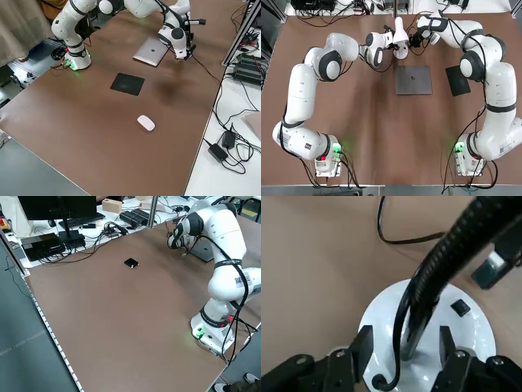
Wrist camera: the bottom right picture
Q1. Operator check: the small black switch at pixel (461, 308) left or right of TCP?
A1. right

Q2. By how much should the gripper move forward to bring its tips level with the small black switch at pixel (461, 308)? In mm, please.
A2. 65 millimetres

